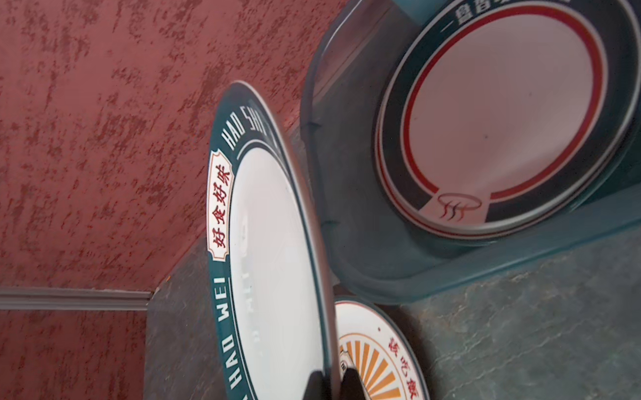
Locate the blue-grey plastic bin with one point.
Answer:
(371, 274)

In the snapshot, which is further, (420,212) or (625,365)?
(420,212)

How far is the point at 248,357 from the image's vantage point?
189 mm

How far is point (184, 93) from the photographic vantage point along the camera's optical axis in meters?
0.444

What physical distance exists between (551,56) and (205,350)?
600mm

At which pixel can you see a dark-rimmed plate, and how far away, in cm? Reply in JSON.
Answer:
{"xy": [510, 105], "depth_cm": 24.1}

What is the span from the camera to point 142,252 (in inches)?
29.26

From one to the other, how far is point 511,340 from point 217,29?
1.338ft

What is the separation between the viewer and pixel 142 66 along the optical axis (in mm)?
400

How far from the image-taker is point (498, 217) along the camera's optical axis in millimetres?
222

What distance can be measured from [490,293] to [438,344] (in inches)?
2.33

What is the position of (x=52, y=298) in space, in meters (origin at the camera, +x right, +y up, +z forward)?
(-0.620, -0.215, 0.777)

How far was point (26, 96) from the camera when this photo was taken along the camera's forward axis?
1.300 ft

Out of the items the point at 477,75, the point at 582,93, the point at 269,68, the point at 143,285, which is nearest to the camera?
the point at 582,93

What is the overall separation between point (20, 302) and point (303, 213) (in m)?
0.945

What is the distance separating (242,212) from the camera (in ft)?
0.618

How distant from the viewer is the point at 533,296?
0.734 ft

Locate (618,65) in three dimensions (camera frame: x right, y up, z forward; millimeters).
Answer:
(172, 73, 189)

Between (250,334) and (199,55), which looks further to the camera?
(199,55)
